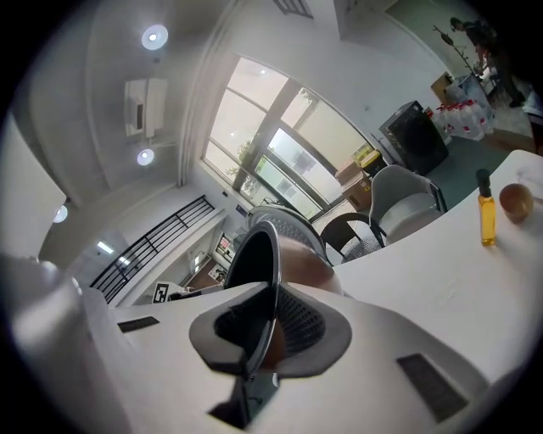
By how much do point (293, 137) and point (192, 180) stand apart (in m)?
5.21

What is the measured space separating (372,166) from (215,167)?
543.0 centimetres

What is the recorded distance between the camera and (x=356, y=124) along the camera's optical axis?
202.3cm

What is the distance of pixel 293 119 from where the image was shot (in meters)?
2.81

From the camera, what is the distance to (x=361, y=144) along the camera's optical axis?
95.45 inches

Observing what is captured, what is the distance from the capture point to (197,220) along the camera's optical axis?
5.15m

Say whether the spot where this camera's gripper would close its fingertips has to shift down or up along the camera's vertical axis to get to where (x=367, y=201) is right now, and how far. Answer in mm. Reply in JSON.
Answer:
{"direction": "up", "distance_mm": 444}

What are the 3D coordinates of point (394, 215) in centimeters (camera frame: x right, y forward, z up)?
(100.8, 85.0, 4.4)

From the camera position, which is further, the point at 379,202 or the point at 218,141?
the point at 218,141

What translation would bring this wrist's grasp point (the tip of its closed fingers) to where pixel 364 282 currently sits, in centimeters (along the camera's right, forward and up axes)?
(35.7, 30.4, -18.5)

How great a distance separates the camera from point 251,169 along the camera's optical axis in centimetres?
419.6

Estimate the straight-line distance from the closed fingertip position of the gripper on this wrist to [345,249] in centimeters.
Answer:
135.2

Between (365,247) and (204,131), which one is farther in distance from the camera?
(204,131)

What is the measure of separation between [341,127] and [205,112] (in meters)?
4.27

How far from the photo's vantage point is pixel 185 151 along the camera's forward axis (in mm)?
4123

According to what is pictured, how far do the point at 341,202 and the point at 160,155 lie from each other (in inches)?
268.90

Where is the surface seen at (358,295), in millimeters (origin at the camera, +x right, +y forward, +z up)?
(318, 394, -279)

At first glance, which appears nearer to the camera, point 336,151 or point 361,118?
point 361,118

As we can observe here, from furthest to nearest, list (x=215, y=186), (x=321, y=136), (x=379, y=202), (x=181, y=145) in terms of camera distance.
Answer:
(x=215, y=186) → (x=181, y=145) → (x=321, y=136) → (x=379, y=202)

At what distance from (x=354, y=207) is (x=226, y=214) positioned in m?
5.16

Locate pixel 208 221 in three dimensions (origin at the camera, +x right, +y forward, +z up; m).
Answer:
(-2.778, 5.169, -0.029)

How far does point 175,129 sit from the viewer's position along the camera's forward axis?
11.599ft

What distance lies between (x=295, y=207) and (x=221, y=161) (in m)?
3.41

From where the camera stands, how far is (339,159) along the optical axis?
2.89 meters

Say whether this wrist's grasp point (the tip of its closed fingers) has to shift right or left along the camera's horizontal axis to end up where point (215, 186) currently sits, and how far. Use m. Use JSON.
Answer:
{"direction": "left", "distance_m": 2.481}

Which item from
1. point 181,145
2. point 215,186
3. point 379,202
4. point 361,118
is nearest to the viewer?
point 379,202

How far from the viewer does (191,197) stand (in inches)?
215.59
